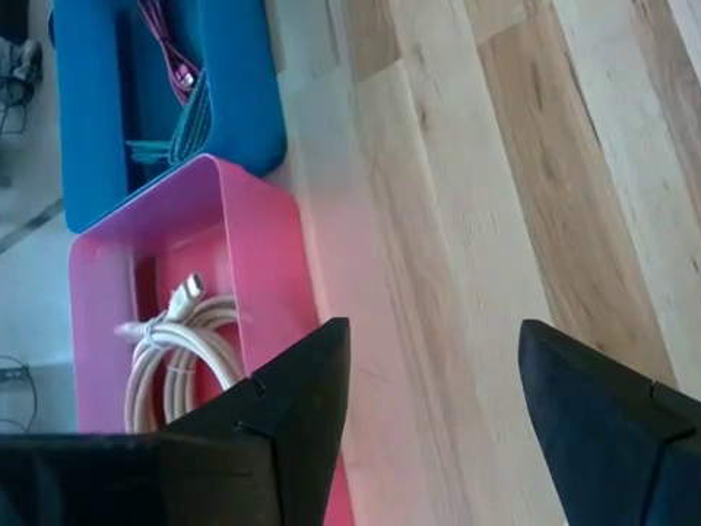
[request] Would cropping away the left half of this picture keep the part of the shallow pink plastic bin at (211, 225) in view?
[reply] no
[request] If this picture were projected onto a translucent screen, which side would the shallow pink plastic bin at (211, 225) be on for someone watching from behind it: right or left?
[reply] right
